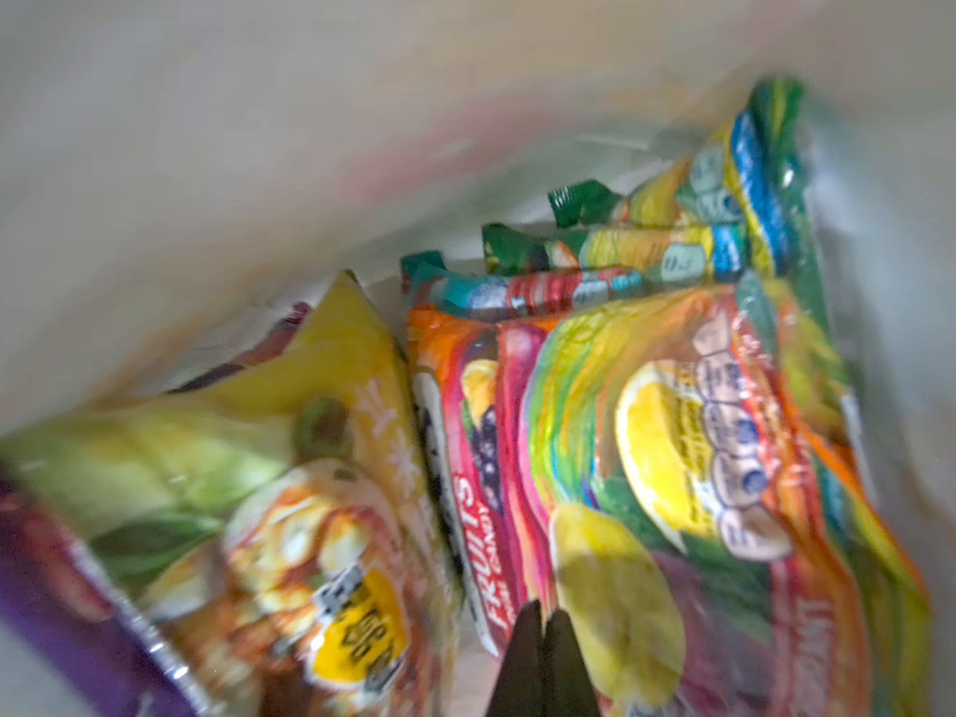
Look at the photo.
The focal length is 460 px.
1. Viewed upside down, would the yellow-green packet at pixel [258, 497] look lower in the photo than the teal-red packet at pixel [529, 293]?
no
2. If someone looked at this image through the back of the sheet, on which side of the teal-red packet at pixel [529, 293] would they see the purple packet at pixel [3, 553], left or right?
right
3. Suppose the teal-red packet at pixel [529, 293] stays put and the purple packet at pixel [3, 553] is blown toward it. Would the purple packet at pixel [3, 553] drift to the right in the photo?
yes
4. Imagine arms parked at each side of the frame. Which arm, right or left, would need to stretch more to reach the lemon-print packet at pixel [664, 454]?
left
